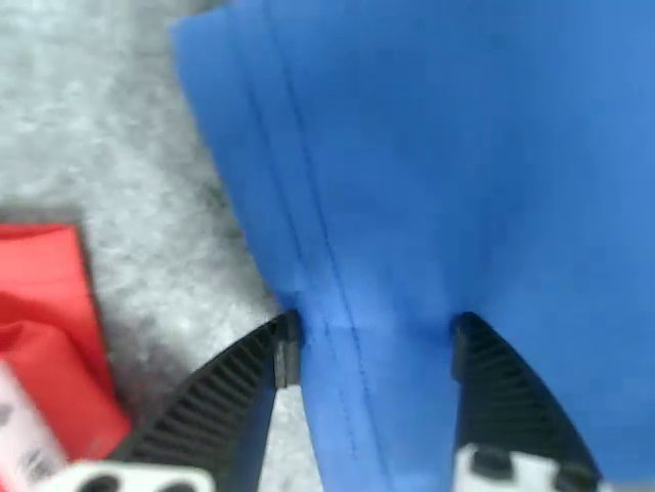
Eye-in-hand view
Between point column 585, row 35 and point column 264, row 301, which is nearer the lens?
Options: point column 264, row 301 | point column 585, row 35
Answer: point column 585, row 35
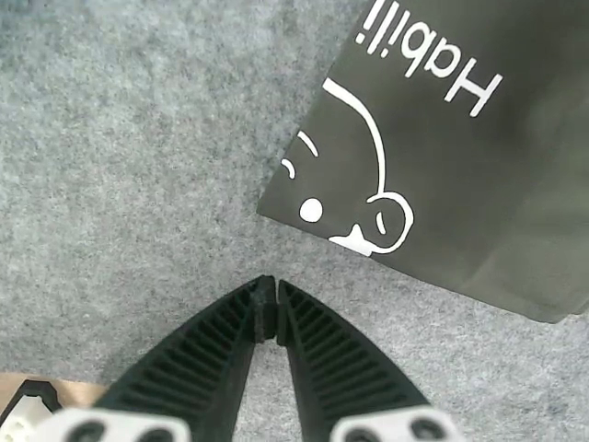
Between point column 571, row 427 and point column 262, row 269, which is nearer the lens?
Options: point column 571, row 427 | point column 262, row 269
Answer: point column 262, row 269
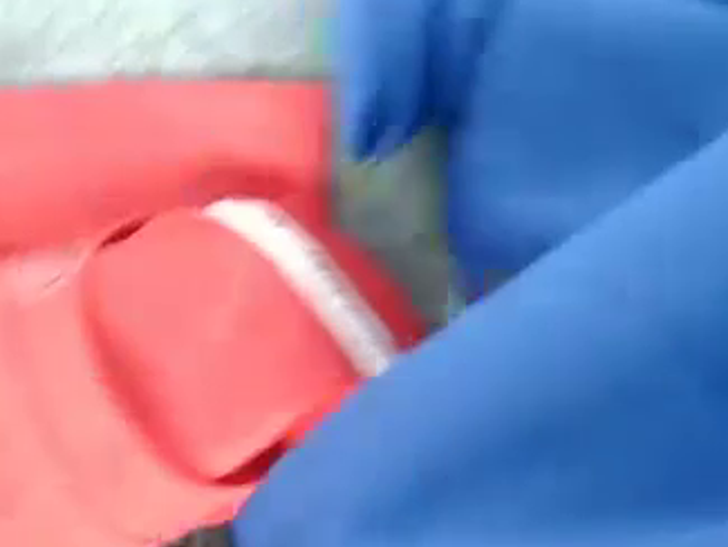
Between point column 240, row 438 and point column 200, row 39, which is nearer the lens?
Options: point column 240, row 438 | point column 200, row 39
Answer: point column 240, row 438
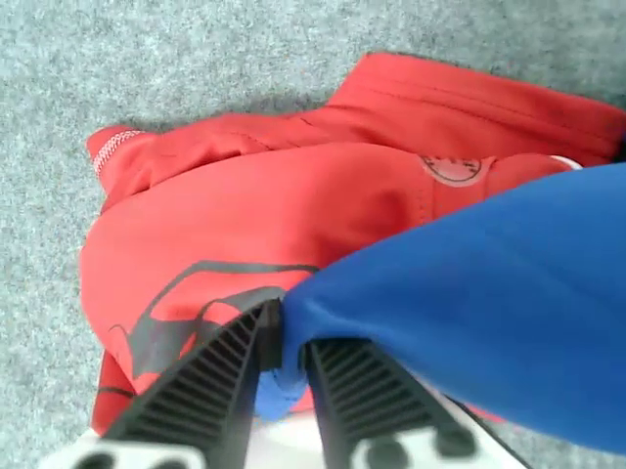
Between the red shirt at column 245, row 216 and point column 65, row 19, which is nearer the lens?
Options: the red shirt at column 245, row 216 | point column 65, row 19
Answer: the red shirt at column 245, row 216
